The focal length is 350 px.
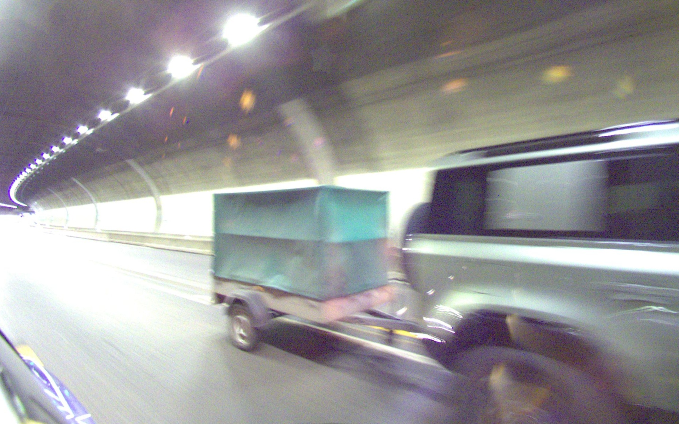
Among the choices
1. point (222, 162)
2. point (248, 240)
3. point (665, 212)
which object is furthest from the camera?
point (222, 162)

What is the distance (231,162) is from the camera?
20377mm

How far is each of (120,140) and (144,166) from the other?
113 inches

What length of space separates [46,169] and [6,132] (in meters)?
18.1

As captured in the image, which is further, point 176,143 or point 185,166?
point 185,166

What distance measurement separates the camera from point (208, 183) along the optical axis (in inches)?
918

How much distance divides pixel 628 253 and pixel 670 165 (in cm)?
44

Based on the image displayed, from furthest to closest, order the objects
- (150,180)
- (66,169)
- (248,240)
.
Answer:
(66,169) > (150,180) > (248,240)

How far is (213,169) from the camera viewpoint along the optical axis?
22.1 metres

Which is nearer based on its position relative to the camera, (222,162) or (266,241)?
(266,241)

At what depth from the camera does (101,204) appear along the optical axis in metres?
41.4

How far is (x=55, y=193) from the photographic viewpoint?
184ft

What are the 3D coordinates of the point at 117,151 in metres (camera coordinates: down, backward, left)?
(-4.57, -27.63, 16.96)

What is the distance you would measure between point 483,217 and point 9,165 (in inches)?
2363

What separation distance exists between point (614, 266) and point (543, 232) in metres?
0.32

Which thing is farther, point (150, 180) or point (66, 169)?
point (66, 169)

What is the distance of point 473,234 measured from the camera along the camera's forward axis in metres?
2.07

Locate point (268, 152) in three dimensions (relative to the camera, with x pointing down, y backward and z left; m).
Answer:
(-2.87, -17.96, 3.33)

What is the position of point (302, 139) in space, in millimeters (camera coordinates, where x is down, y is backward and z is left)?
(-3153, -16017, 1427)

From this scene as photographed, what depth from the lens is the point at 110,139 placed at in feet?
84.7

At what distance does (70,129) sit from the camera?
2600 centimetres

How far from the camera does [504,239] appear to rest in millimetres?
1947

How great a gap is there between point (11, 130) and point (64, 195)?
96.1ft
